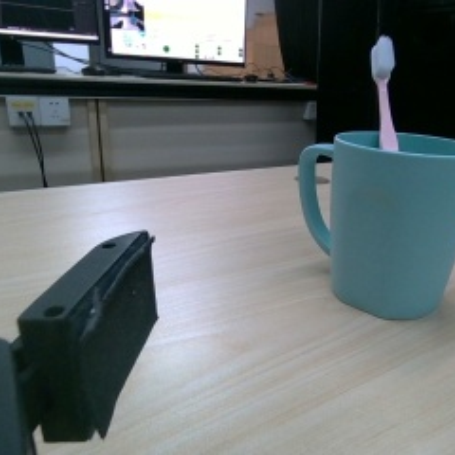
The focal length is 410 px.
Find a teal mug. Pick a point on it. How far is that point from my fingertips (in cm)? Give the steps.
Where the fingertips would meet: at (304, 255), depth ≈ 11.4 cm
Teal mug: at (404, 192), depth ≈ 21.2 cm
Ahead = object depth − fingertip depth = 21.2 − 11.4 = 9.8 cm
Right of the fingertips ≈ 6.0 cm
Down from the fingertips ≈ -2.6 cm
Straight-line distance = √(ahead² + right² + down²) = √(9.8² + 6.0² + (-2.6)²) = 11.8 cm
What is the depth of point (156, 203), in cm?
42.9
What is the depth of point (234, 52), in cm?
183.4
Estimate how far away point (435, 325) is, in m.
0.243
